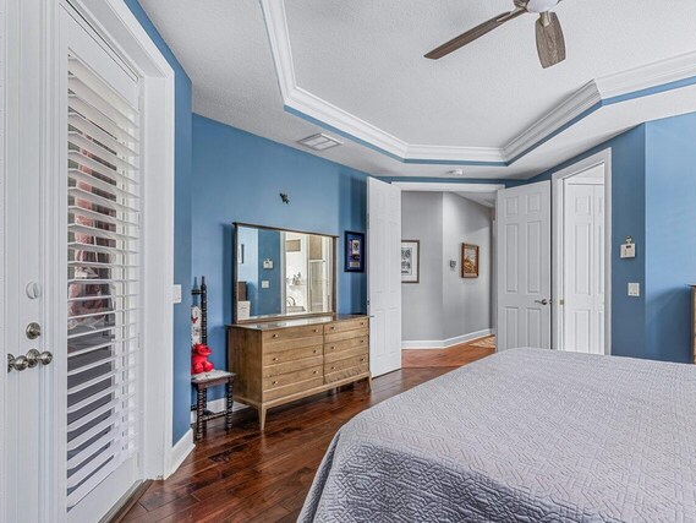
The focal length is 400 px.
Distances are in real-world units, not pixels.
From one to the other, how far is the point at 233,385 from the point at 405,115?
2.69 m

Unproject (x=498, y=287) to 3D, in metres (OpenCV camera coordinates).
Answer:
(1.81, 0.31, 4.75)

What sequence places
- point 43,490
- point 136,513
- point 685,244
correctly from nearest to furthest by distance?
point 43,490, point 136,513, point 685,244

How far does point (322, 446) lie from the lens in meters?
2.66

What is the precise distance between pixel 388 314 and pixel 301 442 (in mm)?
2158

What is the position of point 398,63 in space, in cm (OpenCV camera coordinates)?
(33, -131, 264)

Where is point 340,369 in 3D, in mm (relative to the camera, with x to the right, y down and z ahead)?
(-64, 988, 3670)

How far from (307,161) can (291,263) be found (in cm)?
108

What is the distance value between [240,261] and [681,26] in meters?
3.25

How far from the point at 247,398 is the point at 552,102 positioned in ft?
11.0

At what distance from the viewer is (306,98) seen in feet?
10.3

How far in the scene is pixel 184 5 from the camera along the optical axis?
73.2 inches

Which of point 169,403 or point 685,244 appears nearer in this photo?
point 169,403

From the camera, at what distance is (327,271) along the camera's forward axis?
13.4 ft

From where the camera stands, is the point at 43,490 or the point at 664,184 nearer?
the point at 43,490

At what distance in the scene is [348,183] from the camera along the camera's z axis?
14.7ft

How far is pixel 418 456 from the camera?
1.00 m

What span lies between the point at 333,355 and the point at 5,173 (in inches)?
109

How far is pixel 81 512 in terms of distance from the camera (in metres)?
1.61

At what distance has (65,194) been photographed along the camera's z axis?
144 cm

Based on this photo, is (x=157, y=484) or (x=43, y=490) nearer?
(x=43, y=490)

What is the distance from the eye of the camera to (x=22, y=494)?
1251mm

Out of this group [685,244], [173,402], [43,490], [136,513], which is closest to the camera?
[43,490]
